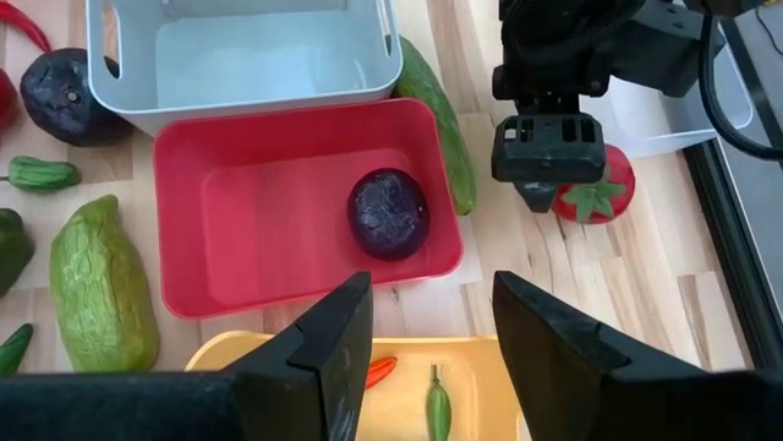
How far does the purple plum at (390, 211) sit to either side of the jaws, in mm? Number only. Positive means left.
15
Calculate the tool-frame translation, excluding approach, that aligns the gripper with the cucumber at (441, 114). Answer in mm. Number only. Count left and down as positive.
[-23, -26]
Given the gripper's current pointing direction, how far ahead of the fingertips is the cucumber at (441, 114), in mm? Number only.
223
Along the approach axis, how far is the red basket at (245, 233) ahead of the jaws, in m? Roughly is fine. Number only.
0.19
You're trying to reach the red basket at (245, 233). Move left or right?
left
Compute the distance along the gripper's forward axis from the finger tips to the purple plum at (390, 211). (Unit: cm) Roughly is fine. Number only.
16
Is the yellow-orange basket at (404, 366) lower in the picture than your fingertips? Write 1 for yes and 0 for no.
1
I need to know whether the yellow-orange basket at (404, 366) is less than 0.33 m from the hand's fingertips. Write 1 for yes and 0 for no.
1
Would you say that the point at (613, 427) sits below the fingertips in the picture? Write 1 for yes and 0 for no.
1
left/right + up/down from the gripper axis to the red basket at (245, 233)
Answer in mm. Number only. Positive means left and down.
[128, 60]
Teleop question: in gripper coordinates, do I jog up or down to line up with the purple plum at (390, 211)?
down
